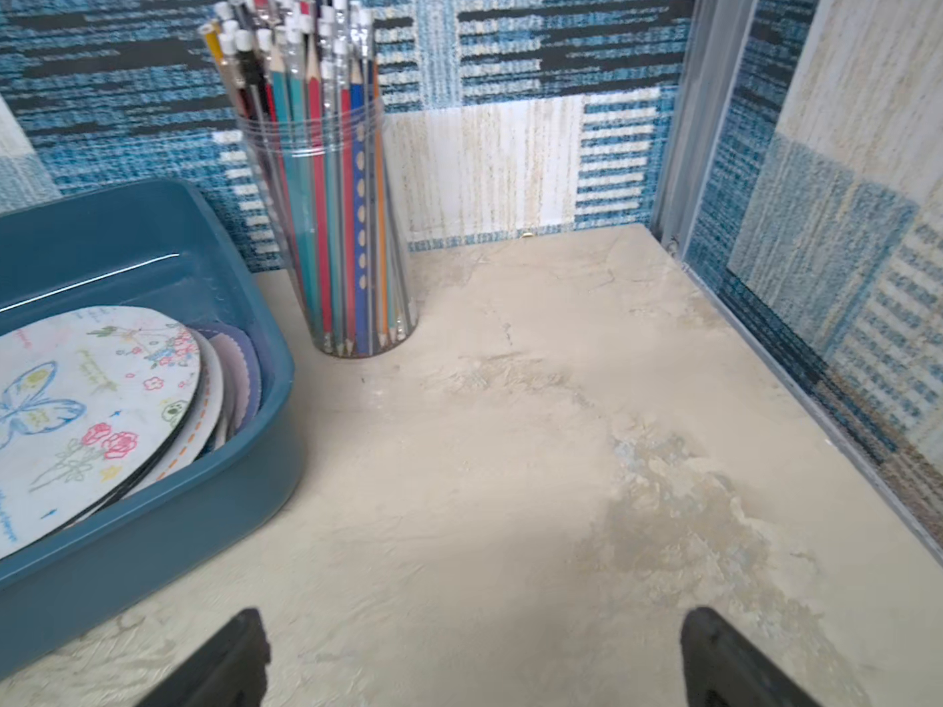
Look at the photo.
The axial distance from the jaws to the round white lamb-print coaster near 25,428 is 0.146 meters.
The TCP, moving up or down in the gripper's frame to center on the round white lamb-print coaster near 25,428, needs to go 0.042 meters down.
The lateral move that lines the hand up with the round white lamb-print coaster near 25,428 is 0.247 meters left.
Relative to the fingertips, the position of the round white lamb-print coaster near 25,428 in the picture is higher.
